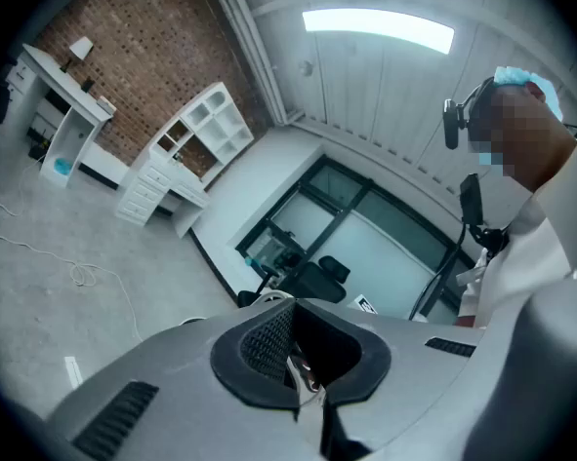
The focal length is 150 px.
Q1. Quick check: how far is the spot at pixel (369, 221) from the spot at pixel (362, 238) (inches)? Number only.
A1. 10

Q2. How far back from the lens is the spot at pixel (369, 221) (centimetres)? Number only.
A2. 193

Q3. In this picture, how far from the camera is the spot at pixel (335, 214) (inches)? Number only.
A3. 82

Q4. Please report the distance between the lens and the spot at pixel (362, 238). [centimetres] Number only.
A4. 191

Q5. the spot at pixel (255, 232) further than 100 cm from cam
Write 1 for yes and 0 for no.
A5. 1

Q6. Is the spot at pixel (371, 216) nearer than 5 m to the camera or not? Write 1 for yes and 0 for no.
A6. 1

